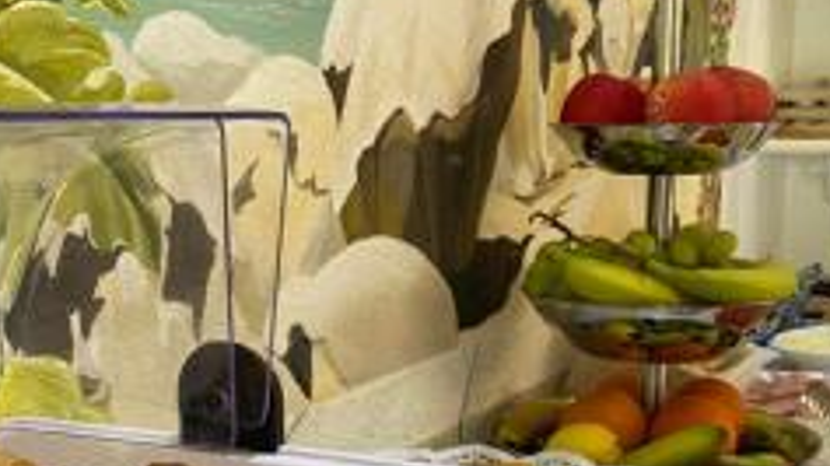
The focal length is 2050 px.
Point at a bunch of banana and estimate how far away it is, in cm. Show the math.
Location: (656, 271)
Edge pixels: (530, 268), (796, 278)
Apparent size = √((796 - 530)² + (278 - 268)²) = 266 px
Actual size ≈ 19.6 cm
Depth = focal length · actual size / apparent size = 2050 · 19.6 / 266 = 151.1 cm
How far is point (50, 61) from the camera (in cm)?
107.8
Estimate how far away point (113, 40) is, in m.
1.119
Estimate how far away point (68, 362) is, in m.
0.940
